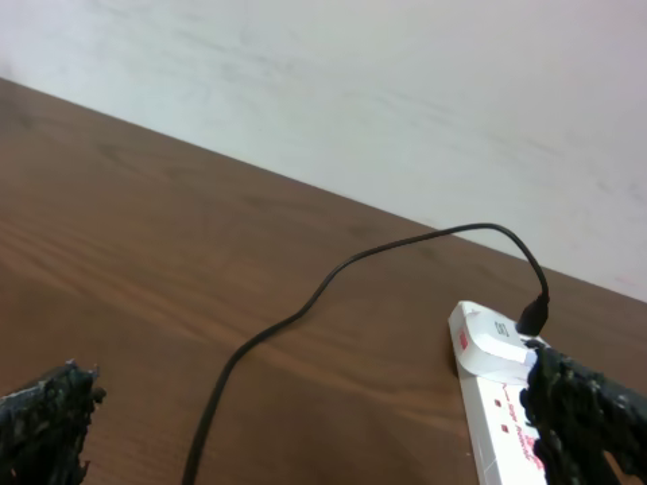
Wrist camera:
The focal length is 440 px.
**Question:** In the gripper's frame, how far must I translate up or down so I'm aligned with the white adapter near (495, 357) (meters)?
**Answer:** down: 0.140

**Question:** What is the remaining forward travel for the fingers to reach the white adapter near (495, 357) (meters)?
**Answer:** 0.184

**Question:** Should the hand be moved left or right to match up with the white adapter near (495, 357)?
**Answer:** right

